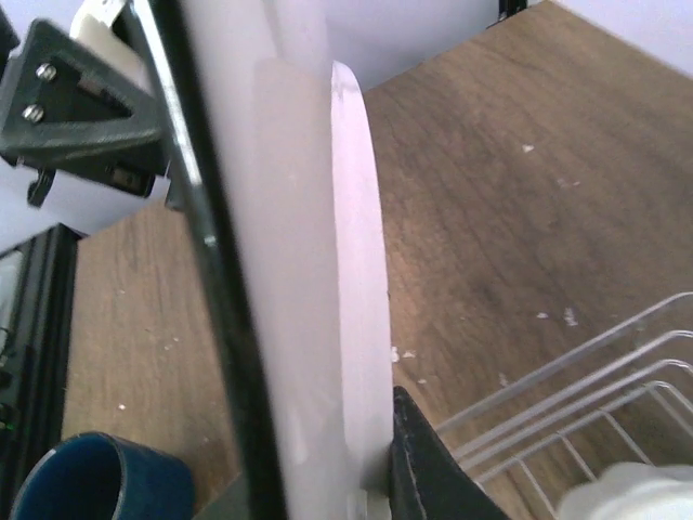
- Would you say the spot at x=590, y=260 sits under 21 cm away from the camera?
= No
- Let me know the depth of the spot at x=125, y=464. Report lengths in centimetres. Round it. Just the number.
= 28
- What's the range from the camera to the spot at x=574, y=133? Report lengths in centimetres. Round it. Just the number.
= 41
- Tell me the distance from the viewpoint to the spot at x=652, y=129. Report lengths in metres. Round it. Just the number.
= 0.38
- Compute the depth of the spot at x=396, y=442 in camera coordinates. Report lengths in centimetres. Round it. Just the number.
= 7
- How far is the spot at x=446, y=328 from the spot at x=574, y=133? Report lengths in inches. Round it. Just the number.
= 9
